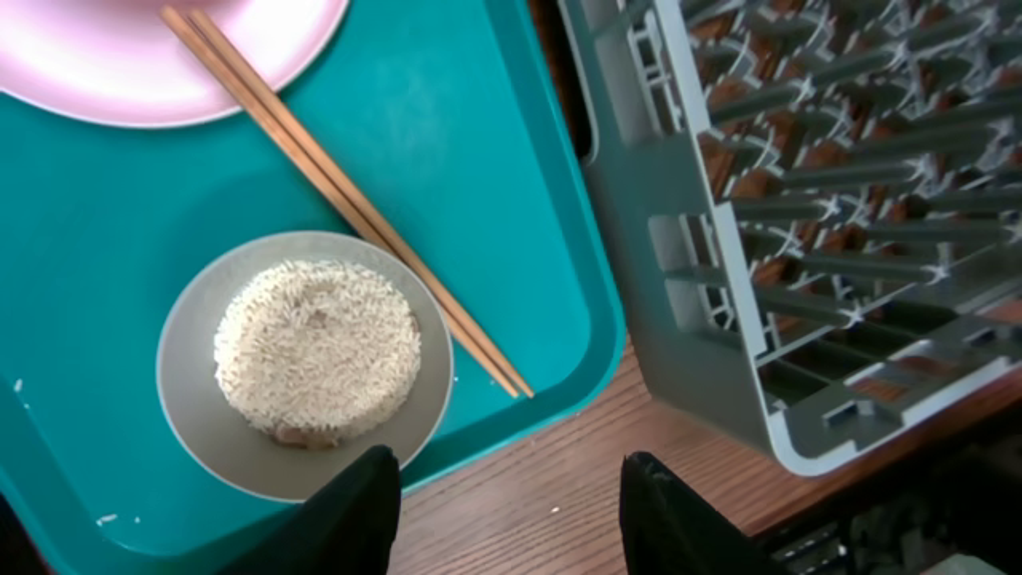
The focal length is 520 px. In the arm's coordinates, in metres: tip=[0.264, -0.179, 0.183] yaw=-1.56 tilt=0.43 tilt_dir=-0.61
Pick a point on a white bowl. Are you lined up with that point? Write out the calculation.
White bowl: pixel (275, 471)
Going straight down, the gripper lands at: (423, 321)
Gap right in the image ≈ -0.069 m
Gap up in the image ≈ -0.066 m
Image right, in the arm's axes = (cos(yaw), sin(yaw)) = (cos(-1.56), sin(-1.56)) = (0.011, -1.000)
Image up, in the arm's axes = (-sin(yaw), cos(yaw)) = (1.000, 0.011)
Move = gap right · image right + gap up · image up = -0.069 · (0.011, -1.000) + (-0.066) · (1.000, 0.011) = (-0.067, 0.068) m
Goal = tip + move = (0.264, -0.179) + (-0.067, 0.068) = (0.197, -0.111) m
Distance to move = √((-0.067)² + 0.068²) = 0.095 m
Lined up (within 0.02 m)? 0.095 ≥ 0.02, so no
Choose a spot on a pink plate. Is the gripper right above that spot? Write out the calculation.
Pink plate: pixel (98, 64)
Going straight down, the gripper lands at: (423, 321)
Gap right in the image ≈ -0.136 m
Gap up in the image ≈ 0.112 m
Image right, in the arm's axes = (cos(yaw), sin(yaw)) = (cos(-1.56), sin(-1.56)) = (0.011, -1.000)
Image up, in the arm's axes = (-sin(yaw), cos(yaw)) = (1.000, 0.011)
Move = gap right · image right + gap up · image up = -0.136 · (0.011, -1.000) + 0.112 · (1.000, 0.011) = (0.111, 0.137) m
Goal = tip + move = (0.264, -0.179) + (0.111, 0.137) = (0.375, -0.042) m
Distance to move = √(0.111² + 0.137²) = 0.176 m
Lined up (within 0.02 m)? 0.176 ≥ 0.02, so no
